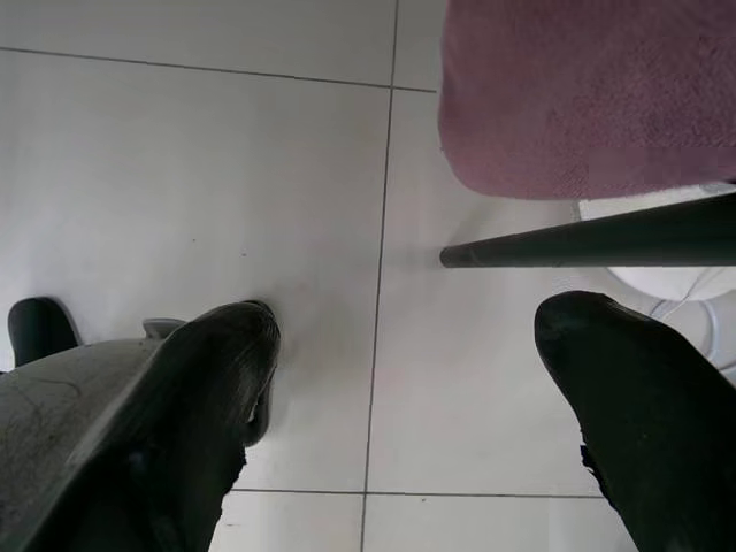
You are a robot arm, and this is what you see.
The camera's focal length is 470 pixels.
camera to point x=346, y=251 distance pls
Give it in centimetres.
63.2
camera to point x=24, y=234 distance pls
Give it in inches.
23.0
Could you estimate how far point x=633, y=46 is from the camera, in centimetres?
11.9
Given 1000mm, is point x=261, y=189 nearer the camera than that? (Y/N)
Y
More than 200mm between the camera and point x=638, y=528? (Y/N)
N
